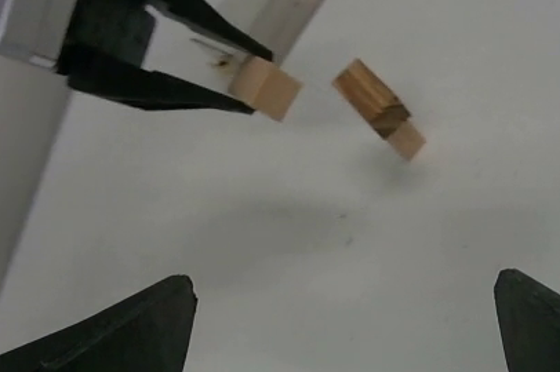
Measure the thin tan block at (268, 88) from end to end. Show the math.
True size ≈ 3.9 cm
Edges: (239, 71), (292, 103)
Size in pixels = √((292 − 239)² + (103 − 71)²) = 62 px
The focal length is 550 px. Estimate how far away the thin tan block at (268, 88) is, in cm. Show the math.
Depth = focal length × true size ÷ size in pixels = 550 × 3.9 ÷ 62 = 34.6 cm
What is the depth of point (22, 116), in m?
0.865
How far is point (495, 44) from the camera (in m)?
0.504
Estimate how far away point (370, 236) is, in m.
0.489
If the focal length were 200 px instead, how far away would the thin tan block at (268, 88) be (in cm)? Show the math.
Depth = focal length × true size ÷ size in pixels = 200 × 3.9 ÷ 62 = 12.6 cm
